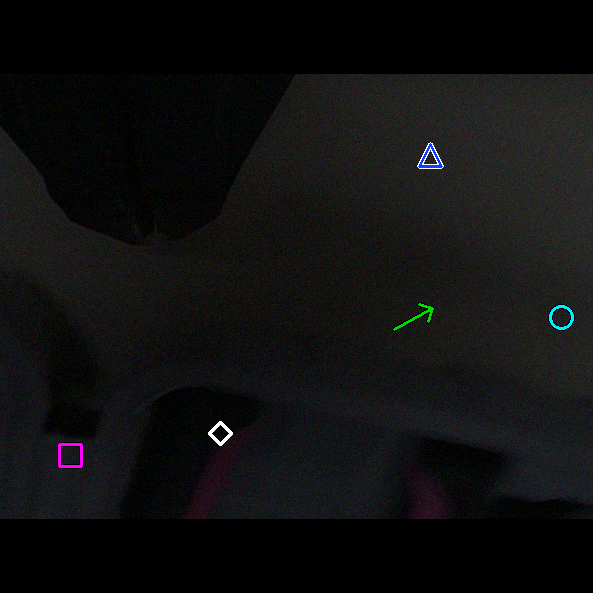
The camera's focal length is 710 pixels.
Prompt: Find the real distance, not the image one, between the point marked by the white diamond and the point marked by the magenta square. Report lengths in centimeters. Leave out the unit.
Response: 2.3

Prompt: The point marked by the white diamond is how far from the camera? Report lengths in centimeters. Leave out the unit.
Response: 10.7

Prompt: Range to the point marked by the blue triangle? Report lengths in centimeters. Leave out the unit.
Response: 10.5

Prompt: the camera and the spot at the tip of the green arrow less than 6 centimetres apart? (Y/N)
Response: N

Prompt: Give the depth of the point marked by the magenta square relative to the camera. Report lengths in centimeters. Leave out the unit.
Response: 10.2

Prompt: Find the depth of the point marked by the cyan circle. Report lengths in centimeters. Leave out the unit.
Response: 11.8

